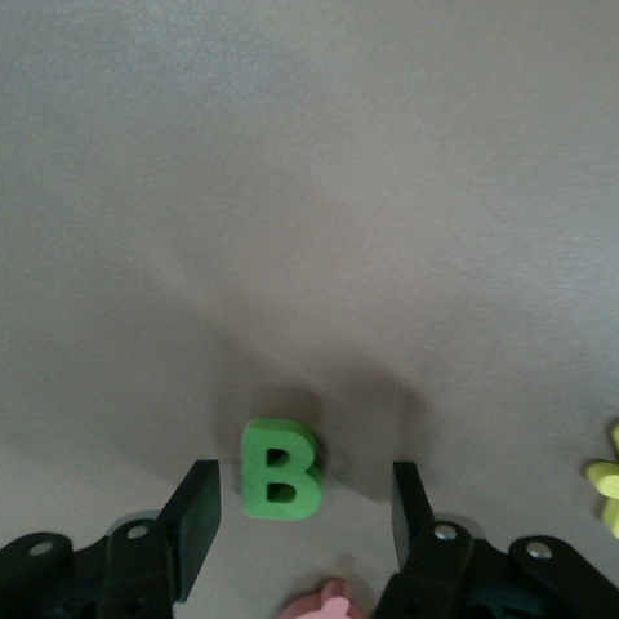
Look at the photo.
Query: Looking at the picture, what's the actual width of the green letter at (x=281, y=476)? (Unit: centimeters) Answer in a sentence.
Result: The span of the green letter at (x=281, y=476) from edge to edge is 2.3 centimetres.
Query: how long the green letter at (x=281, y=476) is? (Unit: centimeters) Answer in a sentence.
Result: The longest measurement of the green letter at (x=281, y=476) is around 3.2 centimetres.
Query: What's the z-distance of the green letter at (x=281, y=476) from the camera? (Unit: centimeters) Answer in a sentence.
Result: The green letter at (x=281, y=476) has a depth from the camera of 15.5 centimetres.
